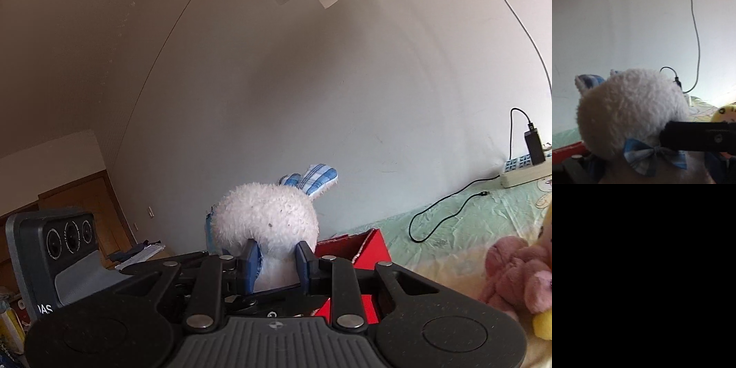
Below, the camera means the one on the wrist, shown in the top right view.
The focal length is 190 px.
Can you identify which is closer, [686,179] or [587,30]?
[686,179]

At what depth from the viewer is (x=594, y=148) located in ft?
0.368

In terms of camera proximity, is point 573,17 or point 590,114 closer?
point 590,114

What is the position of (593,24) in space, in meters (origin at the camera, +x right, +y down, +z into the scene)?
(-0.189, -0.250, 0.661)

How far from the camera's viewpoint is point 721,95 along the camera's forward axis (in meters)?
0.999

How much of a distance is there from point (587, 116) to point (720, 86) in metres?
0.977

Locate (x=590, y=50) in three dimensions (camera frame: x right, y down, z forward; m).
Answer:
(-0.198, -0.151, 0.679)

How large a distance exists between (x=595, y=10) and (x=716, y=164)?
2.251ft

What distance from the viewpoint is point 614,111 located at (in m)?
0.111

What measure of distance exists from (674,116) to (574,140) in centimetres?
56.0

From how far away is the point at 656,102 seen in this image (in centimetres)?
11.6

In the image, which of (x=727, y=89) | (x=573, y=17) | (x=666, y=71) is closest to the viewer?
(x=573, y=17)

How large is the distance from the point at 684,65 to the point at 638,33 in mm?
263

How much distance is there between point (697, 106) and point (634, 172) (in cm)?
62.1

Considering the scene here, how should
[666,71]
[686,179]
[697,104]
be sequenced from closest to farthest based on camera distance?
[686,179] → [697,104] → [666,71]

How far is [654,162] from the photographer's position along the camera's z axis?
0.352 feet

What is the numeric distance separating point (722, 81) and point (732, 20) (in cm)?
35.5

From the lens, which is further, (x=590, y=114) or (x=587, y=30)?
(x=587, y=30)

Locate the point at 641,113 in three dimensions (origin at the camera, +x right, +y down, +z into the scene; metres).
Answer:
(-0.002, 0.012, 0.112)

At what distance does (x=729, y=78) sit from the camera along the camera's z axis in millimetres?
1001

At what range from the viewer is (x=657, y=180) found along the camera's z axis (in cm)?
10.5

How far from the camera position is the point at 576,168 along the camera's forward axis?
0.086 m

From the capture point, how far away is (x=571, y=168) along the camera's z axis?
3.37 inches
